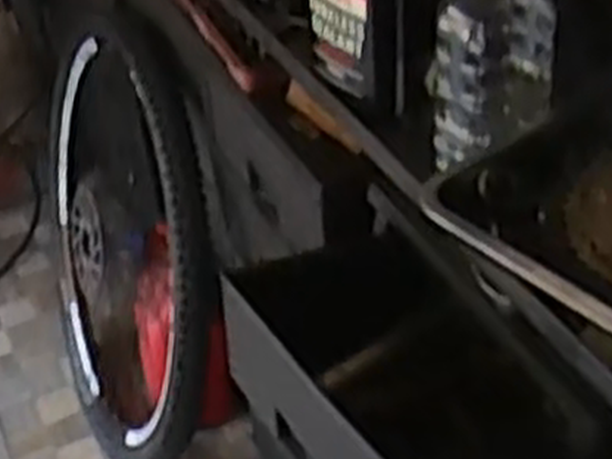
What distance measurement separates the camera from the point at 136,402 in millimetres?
1798

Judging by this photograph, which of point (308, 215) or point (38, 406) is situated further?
point (38, 406)

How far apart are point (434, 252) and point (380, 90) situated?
0.179 metres

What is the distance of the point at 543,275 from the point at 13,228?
174.4cm

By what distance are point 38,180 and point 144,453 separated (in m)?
0.841

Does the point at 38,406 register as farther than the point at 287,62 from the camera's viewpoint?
Yes

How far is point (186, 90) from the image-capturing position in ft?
4.915

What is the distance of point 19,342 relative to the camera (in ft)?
6.702

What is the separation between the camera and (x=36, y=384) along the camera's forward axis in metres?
1.971

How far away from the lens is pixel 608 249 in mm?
763

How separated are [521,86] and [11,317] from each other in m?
1.403

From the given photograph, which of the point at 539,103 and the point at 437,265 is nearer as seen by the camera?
the point at 539,103

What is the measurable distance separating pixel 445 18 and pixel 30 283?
147.4 centimetres

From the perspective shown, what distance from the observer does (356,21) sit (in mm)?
978

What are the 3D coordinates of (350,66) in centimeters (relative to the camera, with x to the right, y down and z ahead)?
(3.9, -14.3, 102.4)

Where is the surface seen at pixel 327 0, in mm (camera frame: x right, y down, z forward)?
(18, -196, 994)

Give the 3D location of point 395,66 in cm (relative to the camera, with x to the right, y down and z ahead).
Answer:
(7.7, -14.1, 100.6)

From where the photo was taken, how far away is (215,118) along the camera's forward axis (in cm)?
144.6

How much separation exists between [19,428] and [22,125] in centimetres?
81.4

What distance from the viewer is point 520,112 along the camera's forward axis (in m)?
0.940

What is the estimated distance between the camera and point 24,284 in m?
2.170

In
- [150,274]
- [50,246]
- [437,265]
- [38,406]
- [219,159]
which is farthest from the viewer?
[50,246]

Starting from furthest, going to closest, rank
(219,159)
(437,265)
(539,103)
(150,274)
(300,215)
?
(150,274) > (219,159) > (300,215) > (437,265) > (539,103)
